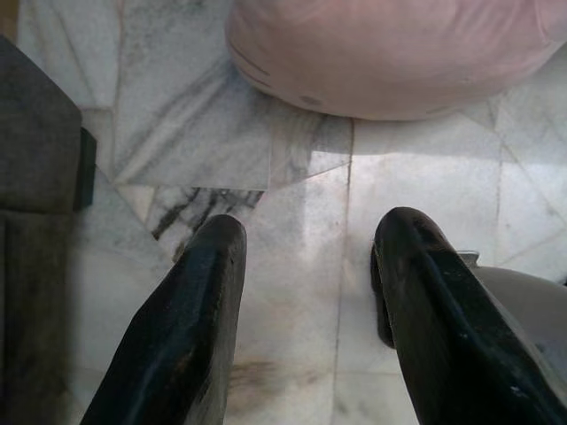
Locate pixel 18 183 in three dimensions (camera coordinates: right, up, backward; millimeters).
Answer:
(-332, 32, -439)

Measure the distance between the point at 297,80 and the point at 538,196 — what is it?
1.582 feet

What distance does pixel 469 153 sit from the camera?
63.6 cm

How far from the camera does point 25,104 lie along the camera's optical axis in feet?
1.454

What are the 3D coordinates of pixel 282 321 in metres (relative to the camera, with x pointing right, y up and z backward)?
(-0.011, -0.197, -0.632)

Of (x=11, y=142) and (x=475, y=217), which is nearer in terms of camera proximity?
(x=11, y=142)

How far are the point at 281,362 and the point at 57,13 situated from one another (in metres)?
0.757

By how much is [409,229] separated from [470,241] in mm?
619

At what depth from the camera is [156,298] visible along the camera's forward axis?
0.208 ft

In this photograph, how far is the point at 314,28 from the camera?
367 millimetres

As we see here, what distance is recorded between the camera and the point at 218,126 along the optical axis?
0.643m

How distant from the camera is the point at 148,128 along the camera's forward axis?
64.8 centimetres

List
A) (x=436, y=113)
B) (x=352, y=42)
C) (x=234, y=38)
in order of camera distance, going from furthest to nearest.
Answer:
(x=436, y=113) → (x=234, y=38) → (x=352, y=42)

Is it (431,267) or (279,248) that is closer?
(431,267)

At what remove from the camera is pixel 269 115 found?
64.1cm

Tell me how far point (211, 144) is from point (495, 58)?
44.3cm

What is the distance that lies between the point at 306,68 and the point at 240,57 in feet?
0.345

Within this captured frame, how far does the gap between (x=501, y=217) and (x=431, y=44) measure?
0.384m

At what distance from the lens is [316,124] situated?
64.1cm

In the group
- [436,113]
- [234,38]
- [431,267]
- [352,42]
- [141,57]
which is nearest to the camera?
[431,267]

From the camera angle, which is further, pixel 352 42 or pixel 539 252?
pixel 539 252

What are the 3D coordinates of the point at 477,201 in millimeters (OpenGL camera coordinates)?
(333, 15, -632)

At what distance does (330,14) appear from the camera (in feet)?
1.162
